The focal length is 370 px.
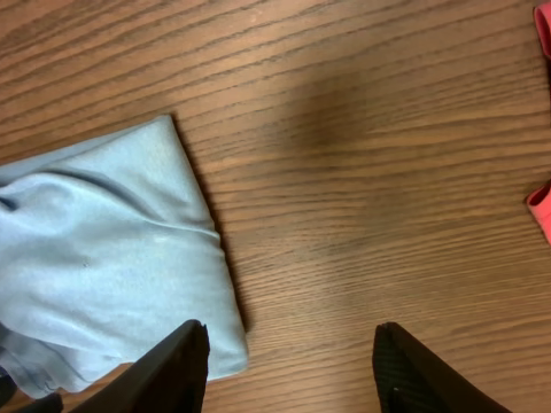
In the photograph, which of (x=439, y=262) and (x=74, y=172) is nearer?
(x=74, y=172)

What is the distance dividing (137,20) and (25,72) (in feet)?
0.262

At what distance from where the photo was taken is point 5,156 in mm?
256

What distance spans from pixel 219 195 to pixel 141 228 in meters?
0.055

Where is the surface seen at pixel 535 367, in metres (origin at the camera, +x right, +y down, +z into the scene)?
(0.211, 0.131, 0.292)

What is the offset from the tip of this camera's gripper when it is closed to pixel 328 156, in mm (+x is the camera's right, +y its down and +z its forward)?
(31, -67, 144)

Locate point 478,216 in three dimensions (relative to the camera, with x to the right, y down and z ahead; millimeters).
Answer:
(137, 7, 246)

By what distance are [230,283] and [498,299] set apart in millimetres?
200

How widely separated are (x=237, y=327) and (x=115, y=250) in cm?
10.2

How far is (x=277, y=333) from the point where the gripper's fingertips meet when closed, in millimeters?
213

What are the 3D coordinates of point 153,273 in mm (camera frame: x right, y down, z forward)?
(-82, 45, 255)

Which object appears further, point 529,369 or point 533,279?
point 529,369

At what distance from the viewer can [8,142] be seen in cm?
25.1

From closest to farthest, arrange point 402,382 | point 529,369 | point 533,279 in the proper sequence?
point 402,382
point 533,279
point 529,369

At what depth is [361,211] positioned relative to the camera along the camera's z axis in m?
0.251

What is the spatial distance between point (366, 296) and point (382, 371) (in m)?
0.197

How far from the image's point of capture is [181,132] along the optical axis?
24.0 cm

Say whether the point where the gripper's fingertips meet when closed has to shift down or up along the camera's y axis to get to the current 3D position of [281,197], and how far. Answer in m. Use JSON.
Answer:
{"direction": "up", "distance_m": 0.040}

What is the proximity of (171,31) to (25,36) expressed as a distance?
8.8 cm

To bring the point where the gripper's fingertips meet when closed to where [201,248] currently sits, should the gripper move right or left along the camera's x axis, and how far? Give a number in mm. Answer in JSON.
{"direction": "left", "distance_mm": 53}

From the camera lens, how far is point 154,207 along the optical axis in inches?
9.63

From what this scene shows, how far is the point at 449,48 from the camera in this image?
20.9cm

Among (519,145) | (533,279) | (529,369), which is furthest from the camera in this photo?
(529,369)

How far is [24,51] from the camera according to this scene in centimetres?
22.8

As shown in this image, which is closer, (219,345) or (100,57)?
(100,57)

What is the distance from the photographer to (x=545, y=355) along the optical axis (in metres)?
0.287

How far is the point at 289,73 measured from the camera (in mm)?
221
